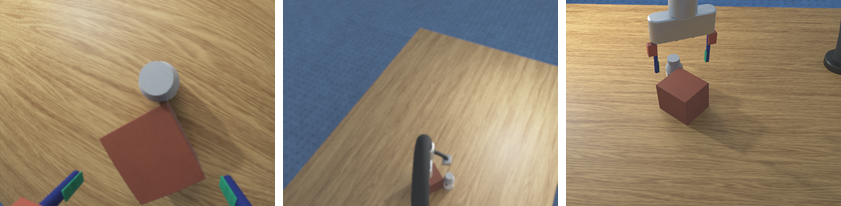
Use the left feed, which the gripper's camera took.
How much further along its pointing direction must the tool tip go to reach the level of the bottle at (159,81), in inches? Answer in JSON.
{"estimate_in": 1.5}
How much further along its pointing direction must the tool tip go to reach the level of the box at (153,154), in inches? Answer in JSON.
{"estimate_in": 1.9}
